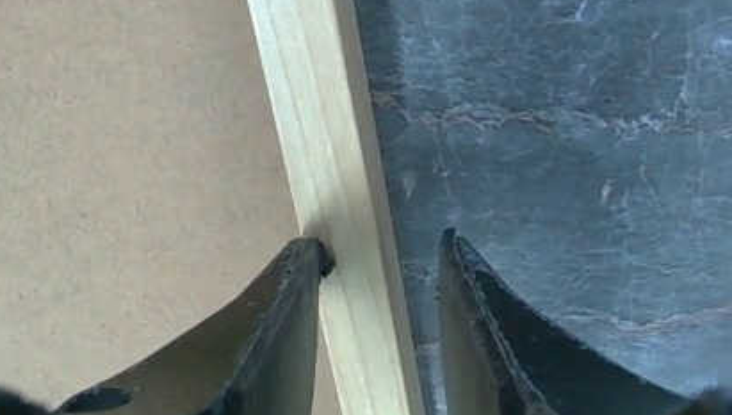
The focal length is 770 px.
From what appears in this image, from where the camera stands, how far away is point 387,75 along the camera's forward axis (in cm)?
14.9

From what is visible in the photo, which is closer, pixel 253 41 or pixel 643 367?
pixel 253 41

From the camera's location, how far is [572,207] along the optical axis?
0.511 ft

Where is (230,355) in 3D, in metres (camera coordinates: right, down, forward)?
(-0.015, 0.017, 0.089)

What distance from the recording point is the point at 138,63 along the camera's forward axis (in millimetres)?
151

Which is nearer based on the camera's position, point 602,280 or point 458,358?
point 458,358

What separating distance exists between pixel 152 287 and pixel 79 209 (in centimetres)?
2.4

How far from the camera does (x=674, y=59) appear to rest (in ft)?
0.455

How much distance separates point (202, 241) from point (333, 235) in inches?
1.30

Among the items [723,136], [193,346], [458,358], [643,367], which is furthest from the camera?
[643,367]

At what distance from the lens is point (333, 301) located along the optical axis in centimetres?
16.0

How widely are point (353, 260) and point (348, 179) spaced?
0.70 inches

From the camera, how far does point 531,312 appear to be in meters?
0.103

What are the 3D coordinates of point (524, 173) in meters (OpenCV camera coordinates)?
(0.032, -0.007, 0.154)

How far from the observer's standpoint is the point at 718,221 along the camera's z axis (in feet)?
0.500

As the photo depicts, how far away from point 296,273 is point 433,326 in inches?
2.44

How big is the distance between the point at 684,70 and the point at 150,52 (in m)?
0.102

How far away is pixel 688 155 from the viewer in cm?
14.7

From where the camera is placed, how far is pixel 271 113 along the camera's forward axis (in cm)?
15.3

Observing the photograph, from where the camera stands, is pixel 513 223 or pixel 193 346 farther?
pixel 513 223

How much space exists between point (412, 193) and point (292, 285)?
0.051 m

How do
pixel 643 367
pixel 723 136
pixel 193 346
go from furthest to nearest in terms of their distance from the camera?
pixel 643 367 → pixel 723 136 → pixel 193 346

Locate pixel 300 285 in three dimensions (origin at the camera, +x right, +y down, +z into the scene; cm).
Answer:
(-1.0, 1.2, 11.9)
